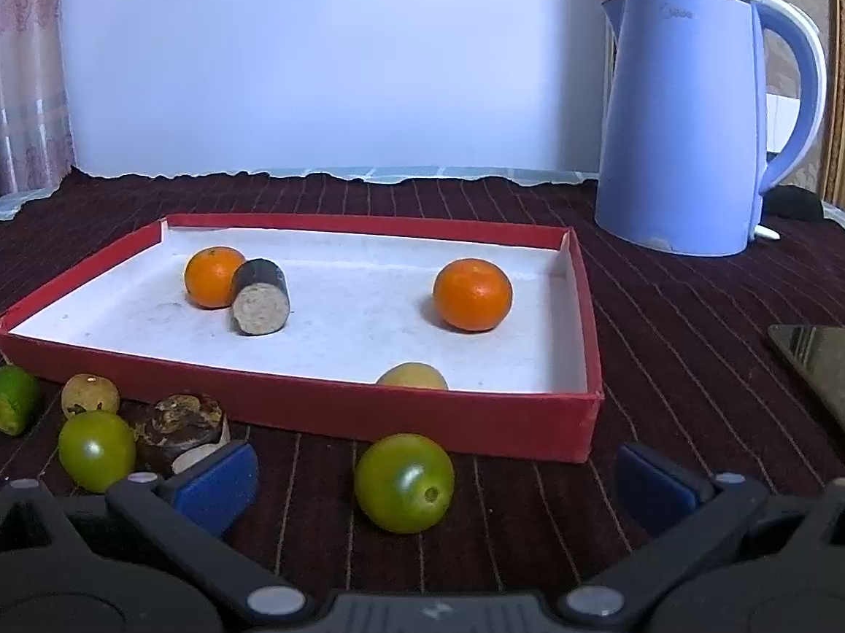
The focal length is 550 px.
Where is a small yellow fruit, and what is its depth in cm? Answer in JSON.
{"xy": [408, 374], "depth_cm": 21.9}
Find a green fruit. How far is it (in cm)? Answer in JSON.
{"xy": [403, 480], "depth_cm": 16.7}
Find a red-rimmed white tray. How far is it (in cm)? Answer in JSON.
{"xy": [120, 319], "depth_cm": 31.5}
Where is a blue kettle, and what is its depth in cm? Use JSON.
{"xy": [687, 173], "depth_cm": 40.0}
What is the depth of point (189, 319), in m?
0.315
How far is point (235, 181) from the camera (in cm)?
64.2
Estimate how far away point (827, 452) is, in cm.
19.2
